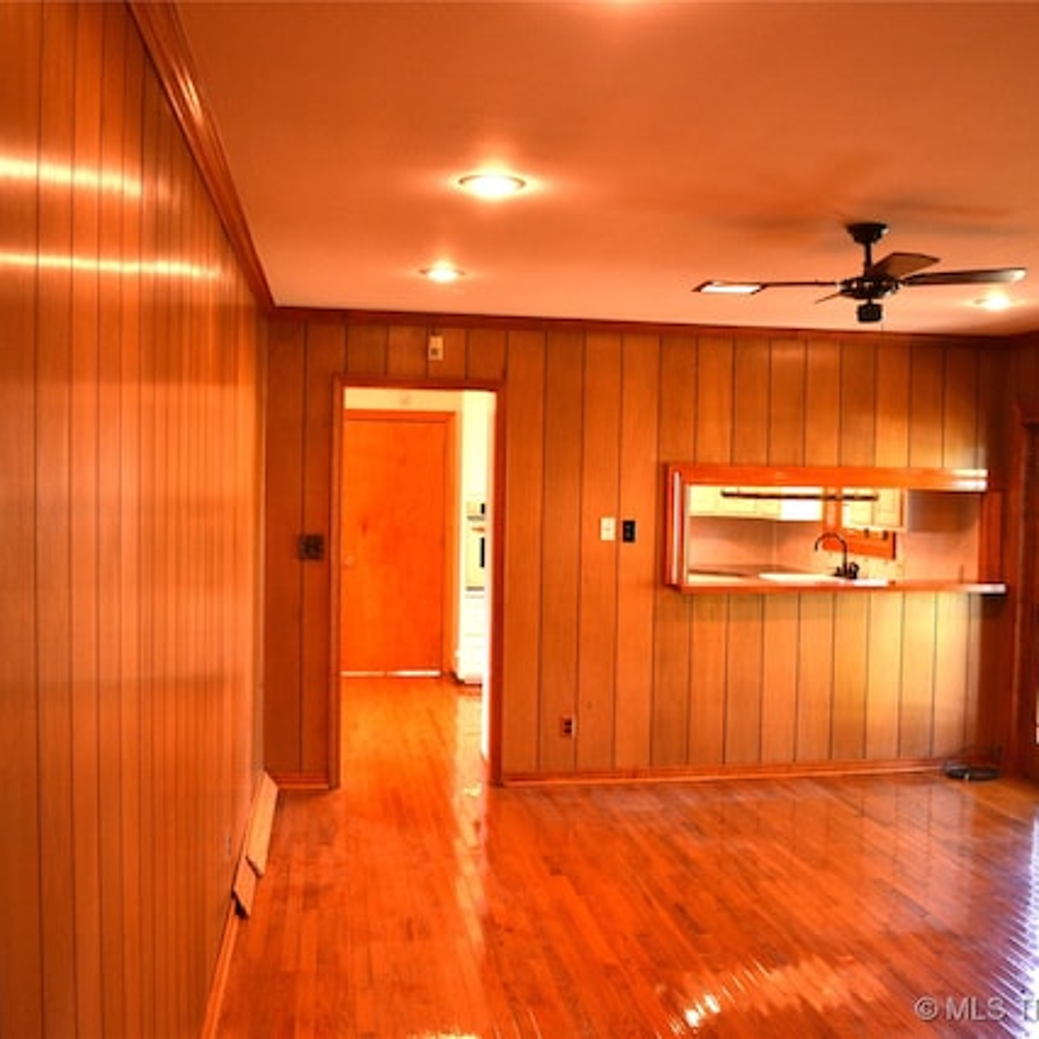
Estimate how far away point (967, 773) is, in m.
6.205
